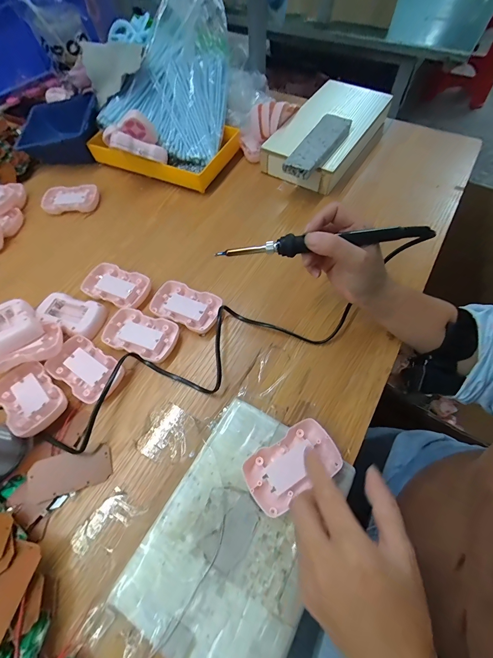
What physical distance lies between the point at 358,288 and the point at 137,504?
306mm

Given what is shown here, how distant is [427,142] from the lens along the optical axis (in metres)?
0.588

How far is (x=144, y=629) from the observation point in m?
0.229

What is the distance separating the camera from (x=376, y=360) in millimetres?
339

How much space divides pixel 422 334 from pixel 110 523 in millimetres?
373

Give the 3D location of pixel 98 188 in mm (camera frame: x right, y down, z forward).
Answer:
(-260, -247, 503)

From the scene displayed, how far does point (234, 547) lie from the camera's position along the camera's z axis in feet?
0.823

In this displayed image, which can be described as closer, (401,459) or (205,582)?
(205,582)

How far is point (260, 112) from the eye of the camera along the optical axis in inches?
18.87

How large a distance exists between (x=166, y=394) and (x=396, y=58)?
0.940 metres

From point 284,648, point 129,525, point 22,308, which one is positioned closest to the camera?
point 284,648

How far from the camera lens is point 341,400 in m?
0.315

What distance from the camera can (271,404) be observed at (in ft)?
1.037

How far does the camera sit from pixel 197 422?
12.19 inches

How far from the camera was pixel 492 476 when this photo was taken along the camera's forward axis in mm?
204

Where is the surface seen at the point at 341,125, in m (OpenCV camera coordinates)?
(0.155, -0.331, 0.464)

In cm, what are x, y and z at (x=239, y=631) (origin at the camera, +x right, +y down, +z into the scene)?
(-0.6, 24.0, 22.7)

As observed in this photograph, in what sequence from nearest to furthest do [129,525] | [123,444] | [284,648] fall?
[284,648] < [129,525] < [123,444]

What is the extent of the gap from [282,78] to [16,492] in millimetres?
1572

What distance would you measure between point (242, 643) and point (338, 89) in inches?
30.55

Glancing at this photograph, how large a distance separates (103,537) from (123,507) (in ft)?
0.091

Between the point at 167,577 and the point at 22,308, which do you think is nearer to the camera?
the point at 167,577

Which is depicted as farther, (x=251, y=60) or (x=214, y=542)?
(x=251, y=60)
